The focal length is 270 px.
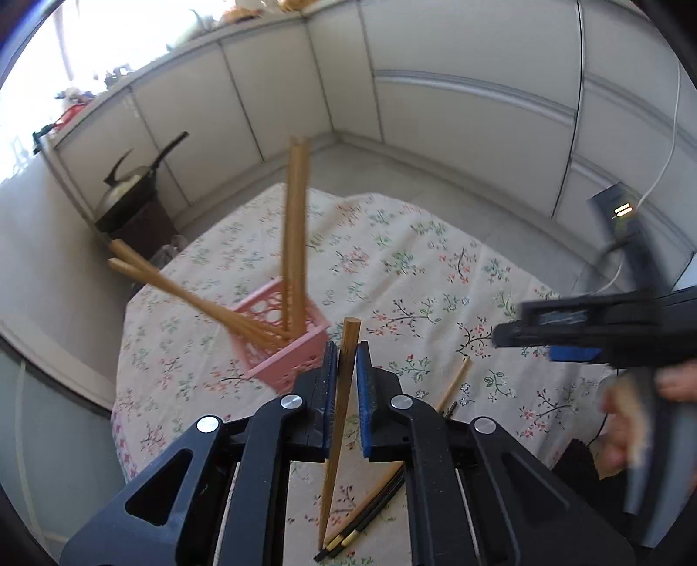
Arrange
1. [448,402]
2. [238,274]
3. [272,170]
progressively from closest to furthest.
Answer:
[448,402]
[238,274]
[272,170]

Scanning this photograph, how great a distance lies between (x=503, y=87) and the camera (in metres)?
0.454

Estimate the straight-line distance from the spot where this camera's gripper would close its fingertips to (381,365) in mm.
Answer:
156

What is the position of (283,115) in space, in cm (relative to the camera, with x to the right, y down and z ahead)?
(-30.1, -79.0, 104.7)

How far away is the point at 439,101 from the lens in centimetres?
65.9

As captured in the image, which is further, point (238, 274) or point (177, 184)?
point (177, 184)

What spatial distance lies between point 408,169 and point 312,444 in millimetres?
1107

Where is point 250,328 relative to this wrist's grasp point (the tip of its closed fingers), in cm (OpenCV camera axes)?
(-8.6, 0.4, 9.2)

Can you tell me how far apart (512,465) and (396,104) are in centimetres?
104.2

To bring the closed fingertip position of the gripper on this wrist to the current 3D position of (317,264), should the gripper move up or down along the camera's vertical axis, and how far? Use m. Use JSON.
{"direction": "up", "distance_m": 0.063}

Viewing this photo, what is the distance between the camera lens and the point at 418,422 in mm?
68

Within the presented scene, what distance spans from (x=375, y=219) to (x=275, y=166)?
1.000 meters

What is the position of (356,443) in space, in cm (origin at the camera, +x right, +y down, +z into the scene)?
(0.7, 15.2, 22.7)

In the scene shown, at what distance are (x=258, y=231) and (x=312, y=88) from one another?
102.0cm

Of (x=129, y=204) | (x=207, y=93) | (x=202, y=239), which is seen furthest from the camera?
(x=207, y=93)

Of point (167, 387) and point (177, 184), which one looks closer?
point (167, 387)

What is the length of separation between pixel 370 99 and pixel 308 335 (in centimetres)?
104.4

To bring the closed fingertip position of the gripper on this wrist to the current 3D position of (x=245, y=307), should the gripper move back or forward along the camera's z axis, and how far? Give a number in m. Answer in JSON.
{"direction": "forward", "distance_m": 0.105}

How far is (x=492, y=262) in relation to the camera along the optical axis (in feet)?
1.061

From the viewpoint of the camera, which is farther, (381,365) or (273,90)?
(273,90)

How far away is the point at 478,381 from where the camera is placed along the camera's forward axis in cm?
23.9

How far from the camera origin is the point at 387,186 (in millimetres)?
951

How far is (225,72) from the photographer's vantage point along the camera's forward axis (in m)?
0.758

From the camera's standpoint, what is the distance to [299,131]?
1.153m

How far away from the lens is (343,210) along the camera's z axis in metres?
0.447

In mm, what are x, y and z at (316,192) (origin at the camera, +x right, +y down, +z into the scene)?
(-63, -183, 509)

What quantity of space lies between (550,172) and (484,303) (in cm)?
52.6
